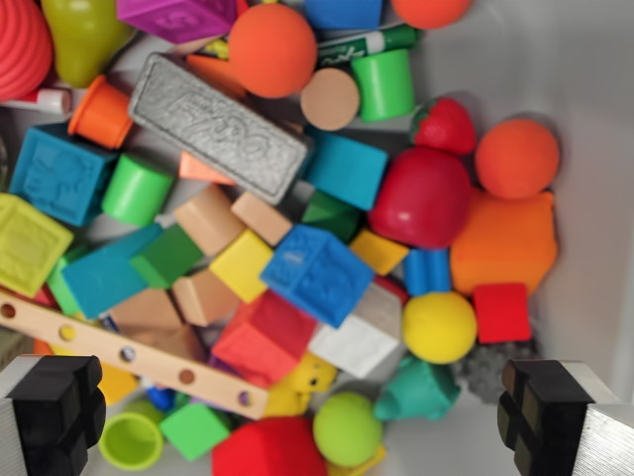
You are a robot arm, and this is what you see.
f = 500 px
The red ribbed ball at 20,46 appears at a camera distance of 0.33 meters.
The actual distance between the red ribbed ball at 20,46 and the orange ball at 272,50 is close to 0.16 meters.
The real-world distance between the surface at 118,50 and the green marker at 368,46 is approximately 0.18 meters.
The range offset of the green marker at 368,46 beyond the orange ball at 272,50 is 0.05 meters.
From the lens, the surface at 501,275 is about 0.41 meters away.
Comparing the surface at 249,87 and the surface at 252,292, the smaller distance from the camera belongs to the surface at 249,87.
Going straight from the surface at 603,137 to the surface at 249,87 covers 0.24 meters.
